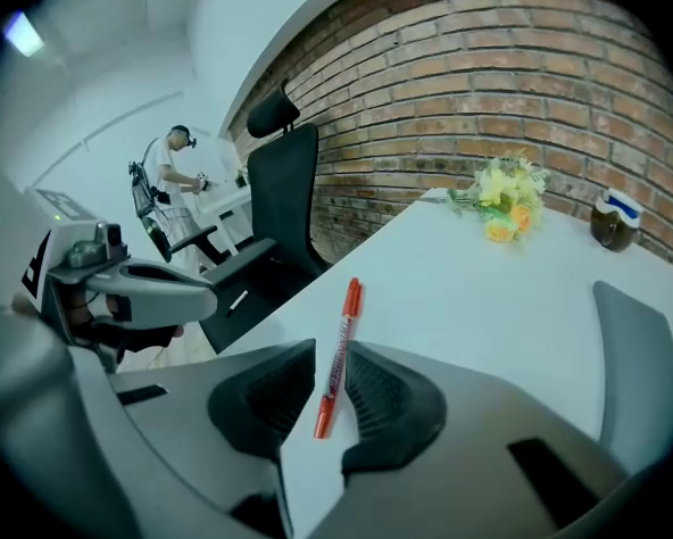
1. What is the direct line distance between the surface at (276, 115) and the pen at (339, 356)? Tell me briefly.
roughly 77.4 cm
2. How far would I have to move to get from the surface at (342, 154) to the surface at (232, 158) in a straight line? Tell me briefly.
About 175.3 cm, straight-line.
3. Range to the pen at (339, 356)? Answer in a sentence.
It's about 13.1 cm away.
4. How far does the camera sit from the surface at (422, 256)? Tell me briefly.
About 19.9 cm from the camera.
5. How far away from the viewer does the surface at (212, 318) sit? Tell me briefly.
61.2 cm or so.
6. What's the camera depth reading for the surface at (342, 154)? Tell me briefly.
Roughly 66.8 cm.
